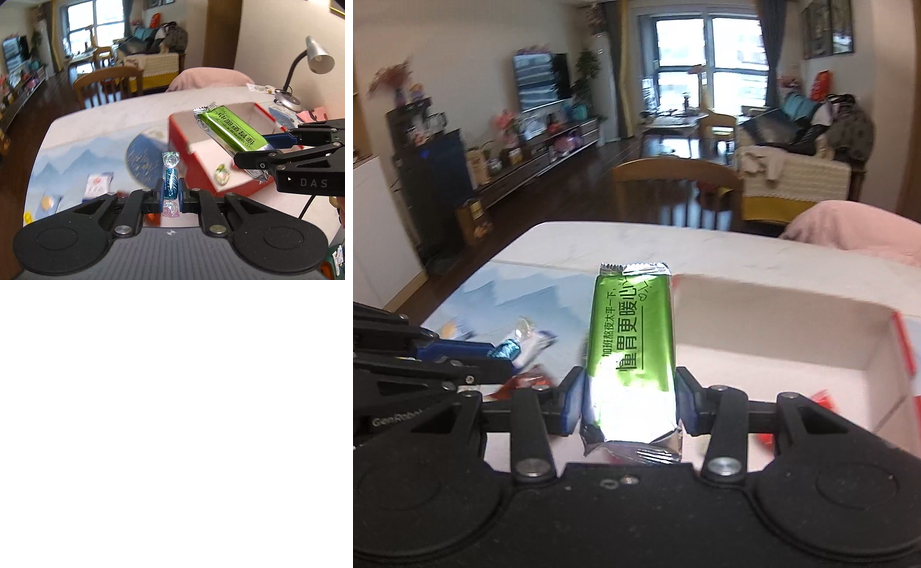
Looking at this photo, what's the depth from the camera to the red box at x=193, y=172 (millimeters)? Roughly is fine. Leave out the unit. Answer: 299
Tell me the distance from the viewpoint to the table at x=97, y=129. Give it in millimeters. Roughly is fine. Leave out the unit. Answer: 487
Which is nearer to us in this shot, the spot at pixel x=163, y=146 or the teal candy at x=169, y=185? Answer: teal candy at x=169, y=185
